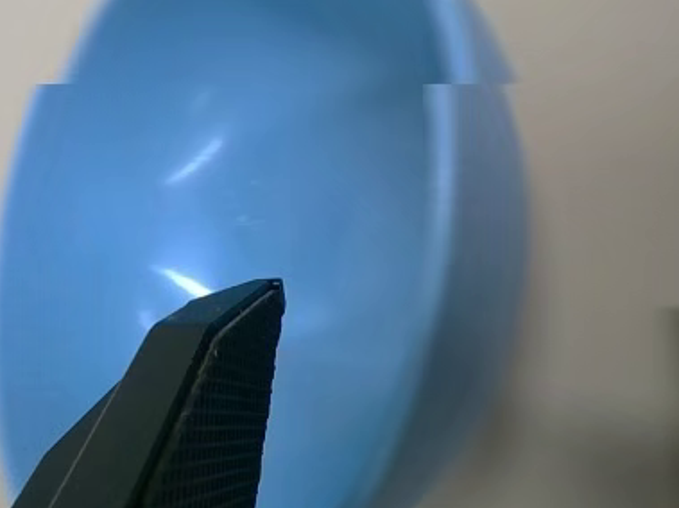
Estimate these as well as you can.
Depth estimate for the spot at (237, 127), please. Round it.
0.20m
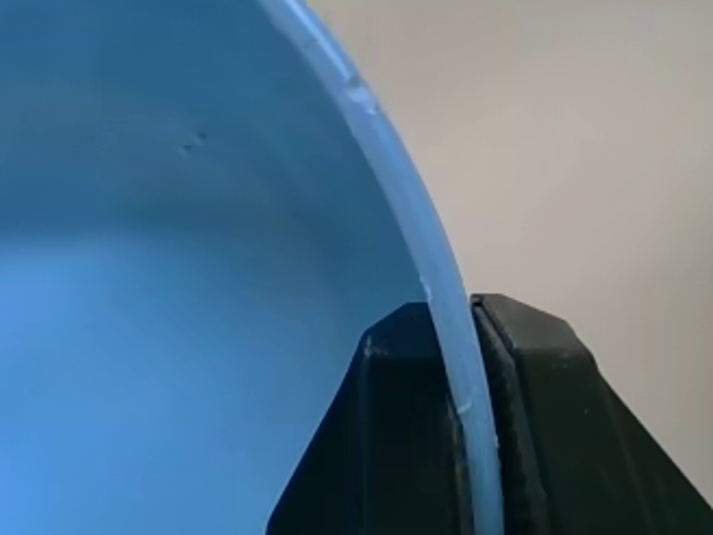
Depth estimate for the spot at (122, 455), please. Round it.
0.13m
